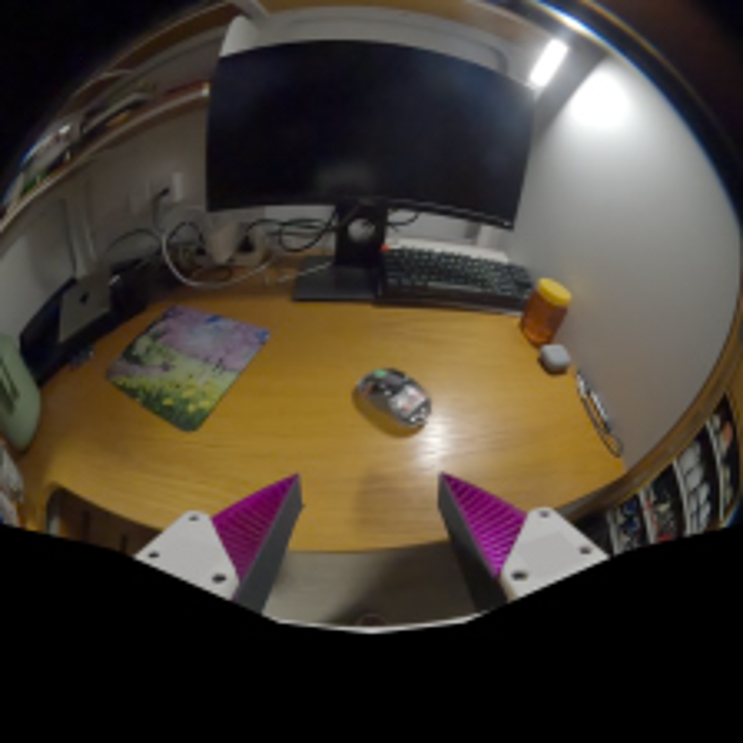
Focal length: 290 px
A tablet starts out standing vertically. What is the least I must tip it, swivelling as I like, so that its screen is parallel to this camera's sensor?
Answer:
approx. 46°
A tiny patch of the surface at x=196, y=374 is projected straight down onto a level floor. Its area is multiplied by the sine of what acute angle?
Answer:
approx. 89°
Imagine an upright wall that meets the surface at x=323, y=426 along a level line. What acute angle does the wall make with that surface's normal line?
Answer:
approx. 0°
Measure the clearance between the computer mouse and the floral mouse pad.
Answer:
approx. 16.5 centimetres
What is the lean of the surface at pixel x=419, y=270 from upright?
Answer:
approx. 77°
